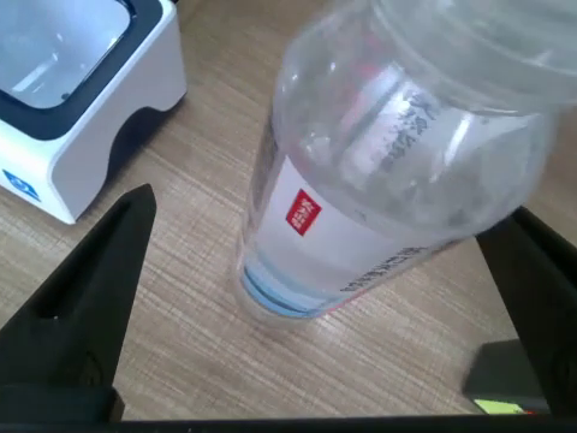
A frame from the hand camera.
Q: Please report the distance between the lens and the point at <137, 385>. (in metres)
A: 0.191 m
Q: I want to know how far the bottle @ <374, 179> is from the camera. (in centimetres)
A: 7.9 cm
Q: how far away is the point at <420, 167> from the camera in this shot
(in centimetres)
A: 7.6 cm
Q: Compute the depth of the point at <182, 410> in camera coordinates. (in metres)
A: 0.191 m
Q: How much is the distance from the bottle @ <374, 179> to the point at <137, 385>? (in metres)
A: 0.171 m
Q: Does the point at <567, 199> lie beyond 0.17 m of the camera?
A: Yep
